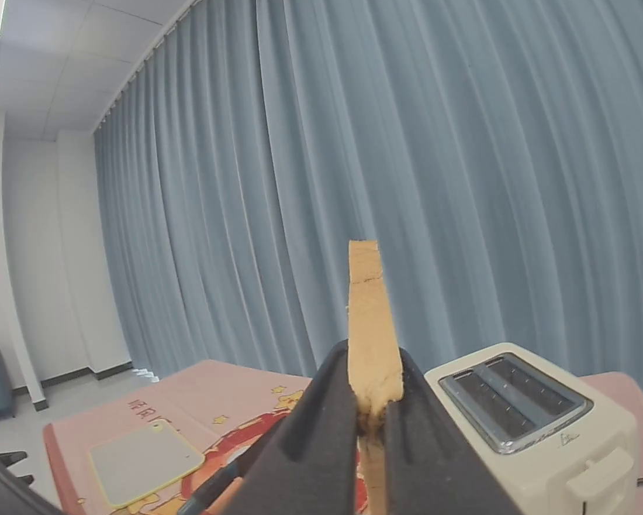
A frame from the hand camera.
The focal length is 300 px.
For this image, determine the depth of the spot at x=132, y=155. Somewhere near 243.9 centimeters.
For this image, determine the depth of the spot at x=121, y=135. Somewhere near 259.9 centimeters.
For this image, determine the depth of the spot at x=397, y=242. Somewhere near 106.9 centimeters.
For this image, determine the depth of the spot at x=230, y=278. Somewhere near 176.9 centimeters.
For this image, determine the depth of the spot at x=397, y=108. Somewhere near 93.8 centimeters.
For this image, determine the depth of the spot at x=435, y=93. Somewhere near 87.2 centimeters.
